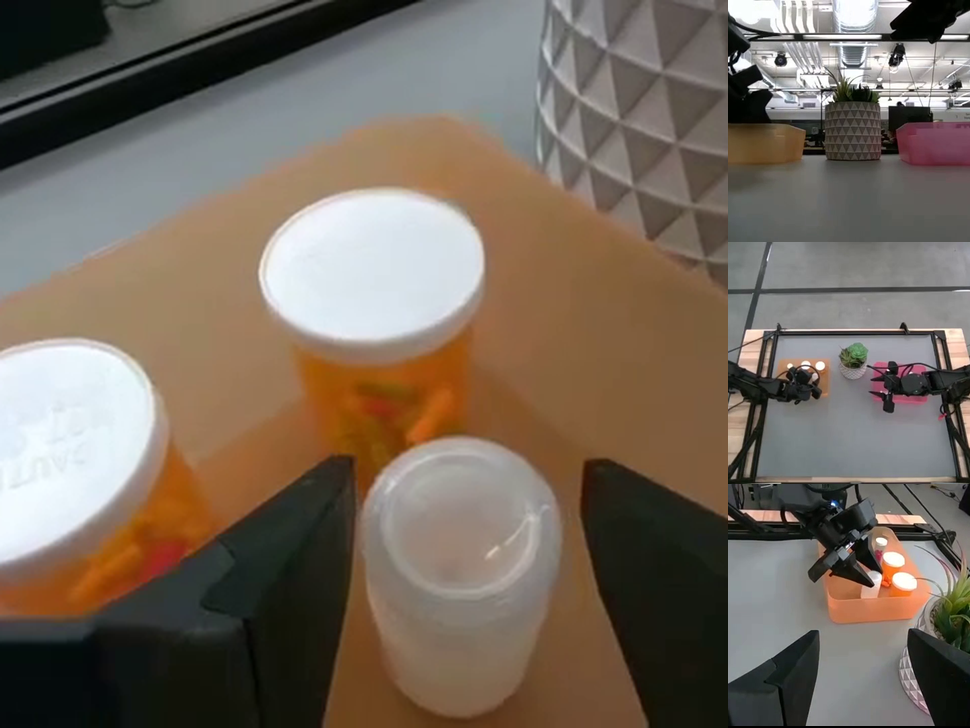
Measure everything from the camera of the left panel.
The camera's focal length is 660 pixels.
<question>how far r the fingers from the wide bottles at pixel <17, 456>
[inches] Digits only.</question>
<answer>2.9</answer>
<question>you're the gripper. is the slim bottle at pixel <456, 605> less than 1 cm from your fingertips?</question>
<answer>Nope</answer>
